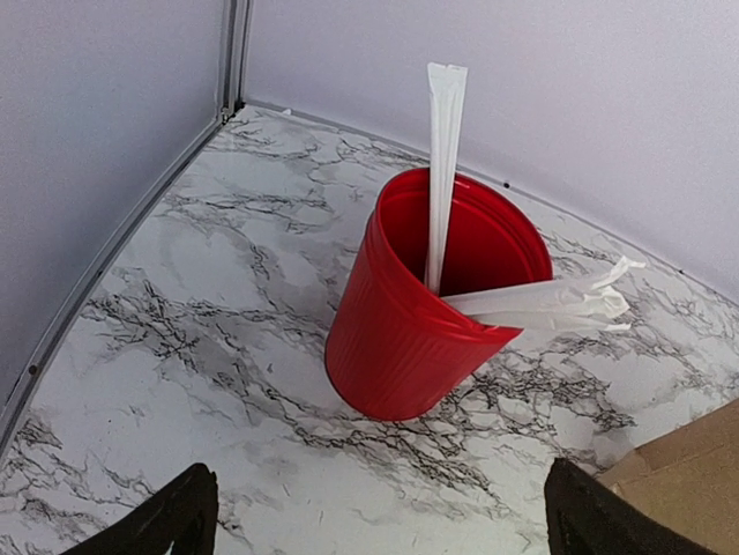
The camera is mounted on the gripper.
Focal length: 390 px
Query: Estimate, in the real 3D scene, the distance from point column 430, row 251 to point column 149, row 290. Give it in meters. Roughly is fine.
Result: Approximately 0.23m.
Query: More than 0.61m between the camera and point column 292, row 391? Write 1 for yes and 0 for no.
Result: 0
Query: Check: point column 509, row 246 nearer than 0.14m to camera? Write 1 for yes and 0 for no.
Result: 0
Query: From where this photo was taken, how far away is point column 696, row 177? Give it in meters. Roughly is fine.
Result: Looks like 0.46m.
